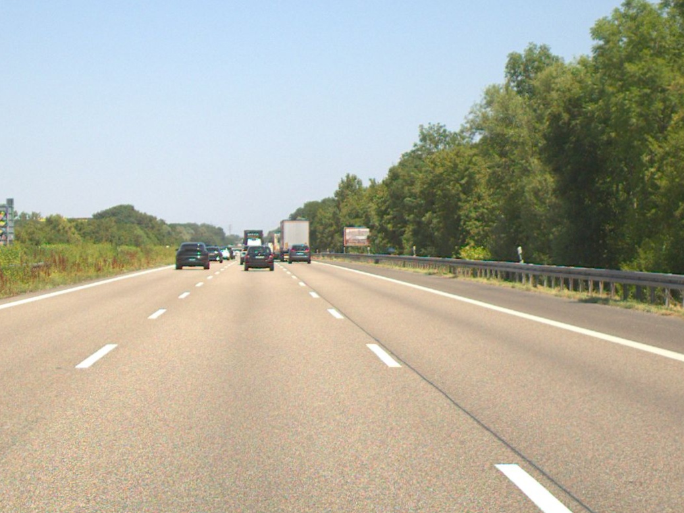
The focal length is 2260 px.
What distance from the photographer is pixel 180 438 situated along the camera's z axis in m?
17.1

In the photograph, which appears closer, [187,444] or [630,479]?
[630,479]

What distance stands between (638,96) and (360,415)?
53.1 metres

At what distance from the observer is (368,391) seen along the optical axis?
73.5 feet

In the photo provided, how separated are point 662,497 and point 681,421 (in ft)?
18.9

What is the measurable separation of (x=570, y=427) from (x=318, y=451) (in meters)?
2.90

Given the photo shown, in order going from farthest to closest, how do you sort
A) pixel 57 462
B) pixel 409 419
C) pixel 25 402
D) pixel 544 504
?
pixel 25 402
pixel 409 419
pixel 57 462
pixel 544 504

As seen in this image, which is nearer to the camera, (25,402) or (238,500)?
(238,500)

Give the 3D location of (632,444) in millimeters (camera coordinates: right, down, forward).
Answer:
(2145, 1382, 16741)

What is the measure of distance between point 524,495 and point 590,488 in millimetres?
558

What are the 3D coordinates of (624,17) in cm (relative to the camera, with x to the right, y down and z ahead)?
(904, -761, 7253)

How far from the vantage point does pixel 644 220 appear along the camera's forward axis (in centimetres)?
7813

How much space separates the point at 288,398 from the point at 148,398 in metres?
1.34

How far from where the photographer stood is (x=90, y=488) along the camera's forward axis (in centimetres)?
1359

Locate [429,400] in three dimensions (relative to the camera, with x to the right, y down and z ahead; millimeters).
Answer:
(820, 1343, 21211)

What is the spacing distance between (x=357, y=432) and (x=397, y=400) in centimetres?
351

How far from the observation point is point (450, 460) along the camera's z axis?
15546 millimetres

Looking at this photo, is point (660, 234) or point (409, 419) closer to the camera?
point (409, 419)

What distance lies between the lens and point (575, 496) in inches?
527

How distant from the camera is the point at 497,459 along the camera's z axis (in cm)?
1554

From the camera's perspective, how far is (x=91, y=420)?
61.7 feet

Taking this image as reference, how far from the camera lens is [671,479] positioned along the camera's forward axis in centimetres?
1433

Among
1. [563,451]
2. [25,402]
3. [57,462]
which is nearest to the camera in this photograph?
[57,462]
